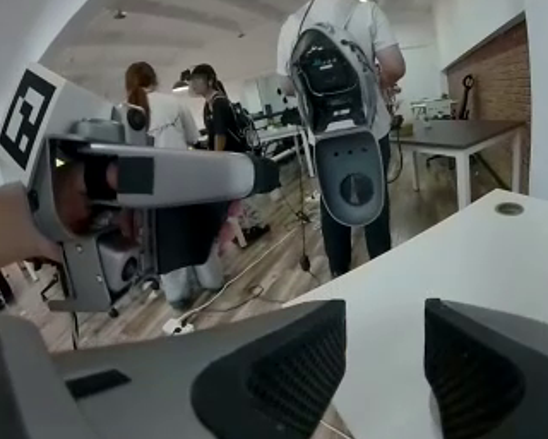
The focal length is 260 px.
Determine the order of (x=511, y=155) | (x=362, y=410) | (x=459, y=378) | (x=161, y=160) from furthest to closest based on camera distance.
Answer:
(x=511, y=155) > (x=362, y=410) > (x=161, y=160) > (x=459, y=378)

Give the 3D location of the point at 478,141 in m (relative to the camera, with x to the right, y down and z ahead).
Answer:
(1.021, -0.389, 0.997)

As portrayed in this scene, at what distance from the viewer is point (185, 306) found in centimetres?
188.8

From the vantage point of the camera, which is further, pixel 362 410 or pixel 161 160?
pixel 362 410

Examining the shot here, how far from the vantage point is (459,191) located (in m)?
1.12

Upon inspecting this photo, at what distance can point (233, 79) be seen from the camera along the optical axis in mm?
5319

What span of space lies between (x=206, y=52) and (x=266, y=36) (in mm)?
1642

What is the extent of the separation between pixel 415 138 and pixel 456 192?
46.53 inches

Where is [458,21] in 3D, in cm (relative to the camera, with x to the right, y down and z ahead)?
(195.3, -235.1, 194.6)

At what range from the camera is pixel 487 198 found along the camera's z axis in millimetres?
489

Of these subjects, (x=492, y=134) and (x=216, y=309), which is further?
(x=216, y=309)

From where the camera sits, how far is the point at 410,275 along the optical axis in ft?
1.29

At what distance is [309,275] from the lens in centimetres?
179.0

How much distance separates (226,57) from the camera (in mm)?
5161

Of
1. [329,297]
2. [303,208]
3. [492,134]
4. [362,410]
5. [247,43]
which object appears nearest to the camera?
[362,410]

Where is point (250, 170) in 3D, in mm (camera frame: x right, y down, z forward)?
(-13, -25, 142)

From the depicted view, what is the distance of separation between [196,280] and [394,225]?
1603mm

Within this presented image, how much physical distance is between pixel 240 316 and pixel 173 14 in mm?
4689

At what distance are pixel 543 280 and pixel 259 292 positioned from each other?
5.481 ft

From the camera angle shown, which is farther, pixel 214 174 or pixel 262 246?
pixel 262 246

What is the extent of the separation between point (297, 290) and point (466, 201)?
1164mm

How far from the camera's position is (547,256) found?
27.0 centimetres

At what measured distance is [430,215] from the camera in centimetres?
193.2
